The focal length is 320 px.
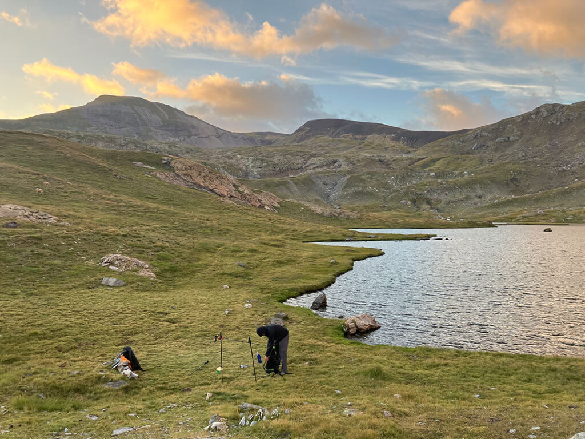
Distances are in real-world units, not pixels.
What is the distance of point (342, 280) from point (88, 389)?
45304 millimetres

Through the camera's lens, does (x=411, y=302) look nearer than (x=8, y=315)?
No

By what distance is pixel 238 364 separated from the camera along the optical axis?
23797 millimetres

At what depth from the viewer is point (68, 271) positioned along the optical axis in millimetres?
44188

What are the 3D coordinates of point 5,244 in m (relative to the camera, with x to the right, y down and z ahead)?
(-41.95, 3.72, 46.31)

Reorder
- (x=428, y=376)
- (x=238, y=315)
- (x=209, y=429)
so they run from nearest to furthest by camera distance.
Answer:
1. (x=209, y=429)
2. (x=428, y=376)
3. (x=238, y=315)

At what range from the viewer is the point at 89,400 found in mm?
18188

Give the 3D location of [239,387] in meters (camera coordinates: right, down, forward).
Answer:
(-3.37, 10.59, 19.98)

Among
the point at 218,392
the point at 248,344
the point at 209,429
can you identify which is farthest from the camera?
the point at 248,344

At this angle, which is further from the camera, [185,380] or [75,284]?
[75,284]

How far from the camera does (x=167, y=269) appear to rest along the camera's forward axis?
174 ft

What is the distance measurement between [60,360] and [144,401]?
368 inches

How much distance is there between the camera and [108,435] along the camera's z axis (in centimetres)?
1427

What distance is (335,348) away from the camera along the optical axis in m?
28.2

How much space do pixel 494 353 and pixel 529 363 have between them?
2649 mm

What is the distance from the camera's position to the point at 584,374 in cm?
2298

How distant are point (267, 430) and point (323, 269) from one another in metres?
52.0

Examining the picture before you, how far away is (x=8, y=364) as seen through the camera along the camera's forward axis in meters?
21.9

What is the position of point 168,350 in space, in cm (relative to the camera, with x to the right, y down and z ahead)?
(-1020, 1076, 2595)

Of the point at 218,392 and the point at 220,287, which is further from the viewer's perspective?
the point at 220,287

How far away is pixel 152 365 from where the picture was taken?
23.0m

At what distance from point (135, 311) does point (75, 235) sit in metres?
31.6

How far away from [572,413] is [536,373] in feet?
34.2
